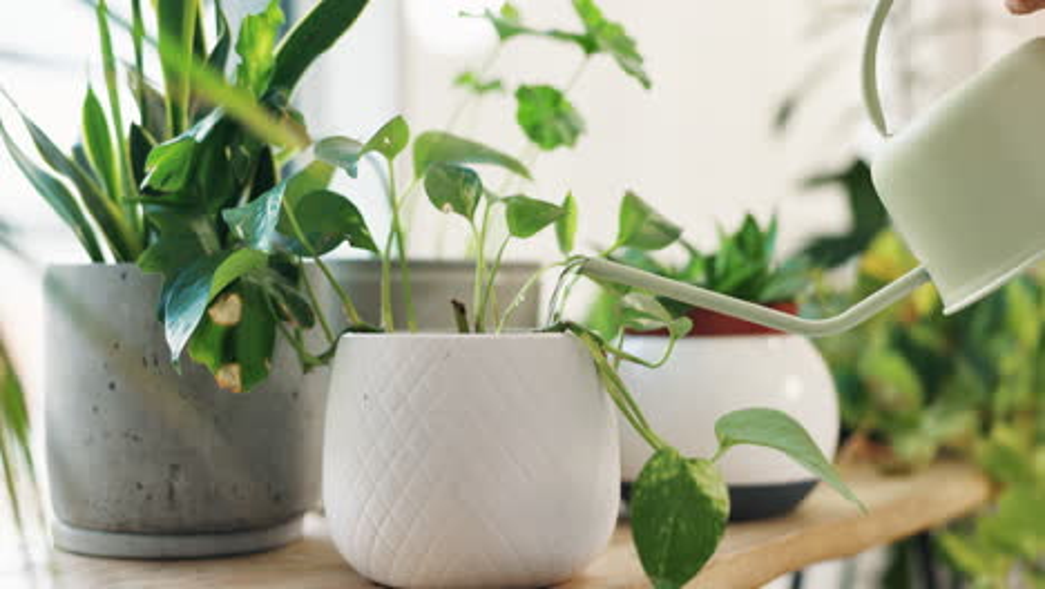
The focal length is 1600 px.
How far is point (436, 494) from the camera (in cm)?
81.1
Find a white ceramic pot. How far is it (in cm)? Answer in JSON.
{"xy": [729, 391], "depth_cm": 101.6}
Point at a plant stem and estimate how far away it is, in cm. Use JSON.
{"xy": [403, 250], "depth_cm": 89.7}
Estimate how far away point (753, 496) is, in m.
1.02
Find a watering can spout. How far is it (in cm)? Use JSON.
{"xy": [753, 309], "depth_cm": 83.8}
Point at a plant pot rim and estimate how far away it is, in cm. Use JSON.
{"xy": [461, 335], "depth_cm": 82.1}
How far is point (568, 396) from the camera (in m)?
0.83
